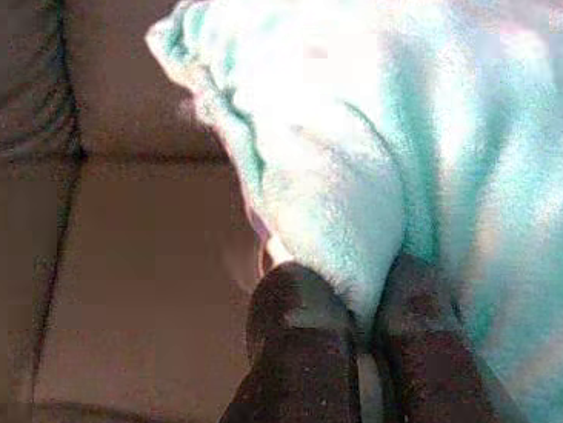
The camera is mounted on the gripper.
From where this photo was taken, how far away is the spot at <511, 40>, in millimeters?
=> The camera sees the spot at <511, 40> at a depth of 115 millimeters.
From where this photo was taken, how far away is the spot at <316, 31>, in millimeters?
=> The camera sees the spot at <316, 31> at a depth of 129 millimeters.
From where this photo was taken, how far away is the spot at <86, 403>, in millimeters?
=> The camera sees the spot at <86, 403> at a depth of 433 millimeters.
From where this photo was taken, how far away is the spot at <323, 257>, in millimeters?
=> The camera sees the spot at <323, 257> at a depth of 84 millimeters.
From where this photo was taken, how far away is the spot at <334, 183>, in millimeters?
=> The camera sees the spot at <334, 183> at a depth of 92 millimeters.
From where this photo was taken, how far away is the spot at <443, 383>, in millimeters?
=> The camera sees the spot at <443, 383> at a depth of 64 millimeters.
